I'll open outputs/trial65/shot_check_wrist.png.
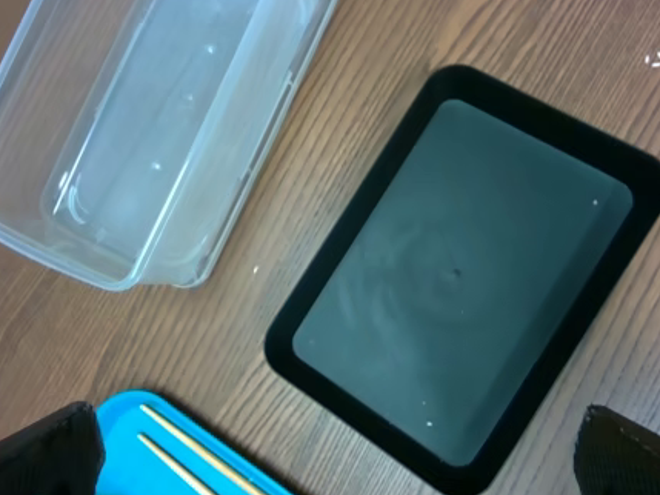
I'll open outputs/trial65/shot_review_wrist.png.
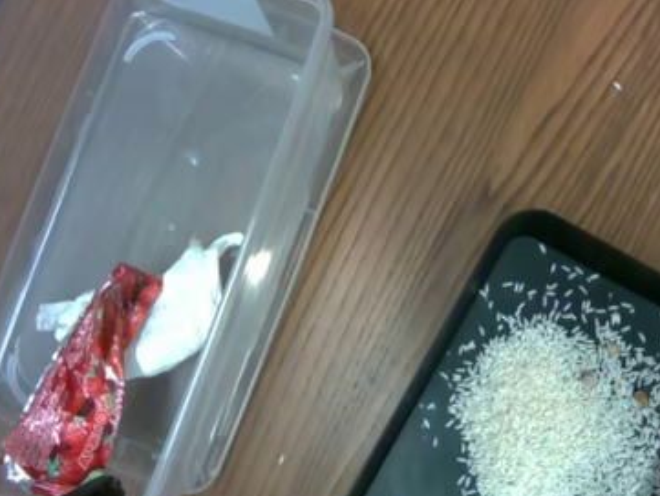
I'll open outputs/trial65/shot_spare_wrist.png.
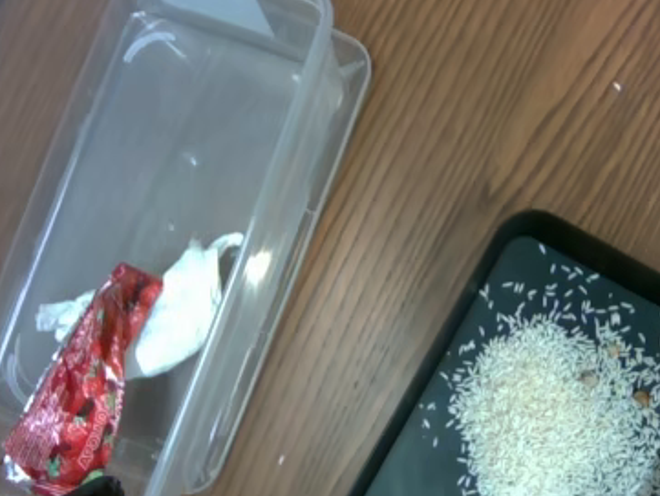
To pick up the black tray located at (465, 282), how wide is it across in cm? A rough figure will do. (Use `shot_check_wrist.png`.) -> 20
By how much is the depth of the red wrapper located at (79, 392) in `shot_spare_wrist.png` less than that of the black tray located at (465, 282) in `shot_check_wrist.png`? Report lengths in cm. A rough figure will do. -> 5
